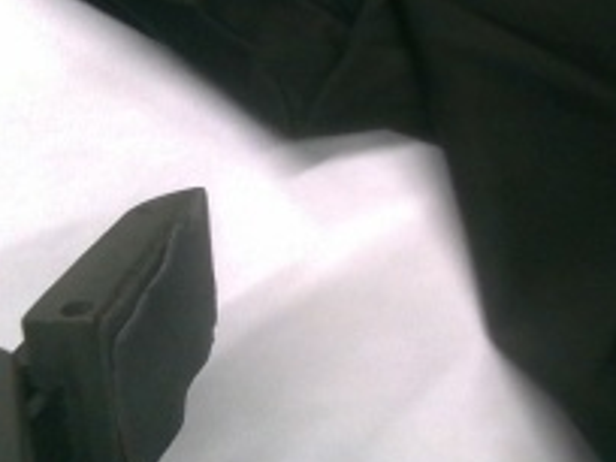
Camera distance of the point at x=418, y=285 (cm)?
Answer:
about 13.3 cm
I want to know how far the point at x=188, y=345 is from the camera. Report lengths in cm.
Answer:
about 8.5 cm
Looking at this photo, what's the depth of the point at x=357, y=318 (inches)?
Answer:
about 5.0 in
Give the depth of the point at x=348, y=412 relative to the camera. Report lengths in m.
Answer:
about 0.120 m
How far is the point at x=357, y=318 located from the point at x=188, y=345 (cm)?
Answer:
about 5.0 cm
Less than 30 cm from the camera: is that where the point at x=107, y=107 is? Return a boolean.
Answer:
true
